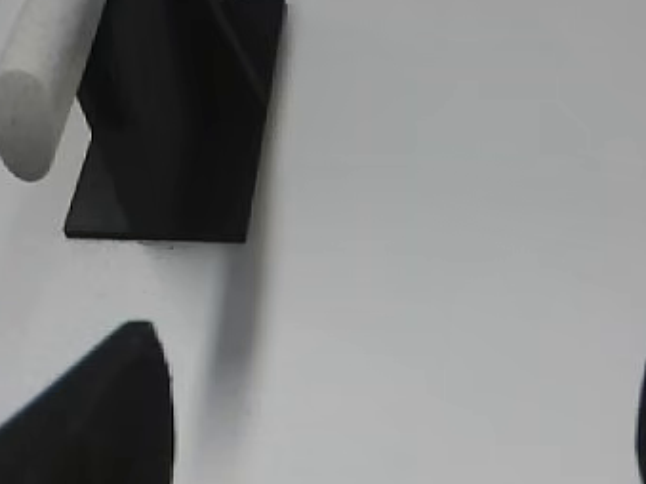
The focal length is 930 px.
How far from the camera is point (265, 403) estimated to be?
0.380 metres

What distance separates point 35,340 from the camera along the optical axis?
0.403m

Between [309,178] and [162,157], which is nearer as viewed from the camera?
[162,157]

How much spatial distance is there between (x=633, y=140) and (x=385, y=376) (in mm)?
174

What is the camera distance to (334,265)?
1.357ft

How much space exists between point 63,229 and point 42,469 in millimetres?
360

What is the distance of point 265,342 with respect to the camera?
395 millimetres

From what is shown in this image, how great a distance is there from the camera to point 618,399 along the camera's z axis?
0.371 meters

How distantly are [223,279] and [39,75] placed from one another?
154 millimetres

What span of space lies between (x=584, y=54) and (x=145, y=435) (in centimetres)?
41.6

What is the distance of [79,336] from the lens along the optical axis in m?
0.402

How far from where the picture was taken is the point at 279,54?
1.601 feet

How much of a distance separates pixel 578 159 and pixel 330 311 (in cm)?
14.3

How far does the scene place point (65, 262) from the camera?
42.3 cm

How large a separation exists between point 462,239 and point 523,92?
96 millimetres

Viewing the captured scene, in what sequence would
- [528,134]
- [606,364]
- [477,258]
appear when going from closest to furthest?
[606,364], [477,258], [528,134]

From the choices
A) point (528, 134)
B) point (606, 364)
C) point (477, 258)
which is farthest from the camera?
point (528, 134)

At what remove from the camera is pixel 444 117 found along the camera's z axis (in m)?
0.458

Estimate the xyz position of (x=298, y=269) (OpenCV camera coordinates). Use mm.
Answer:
(-11, 12, 414)

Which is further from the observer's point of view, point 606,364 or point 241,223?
point 241,223

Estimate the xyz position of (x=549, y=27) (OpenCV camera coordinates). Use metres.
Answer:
(0.121, -0.115, 0.488)

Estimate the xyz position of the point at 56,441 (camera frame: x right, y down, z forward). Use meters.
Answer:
(-0.024, 0.018, 0.091)
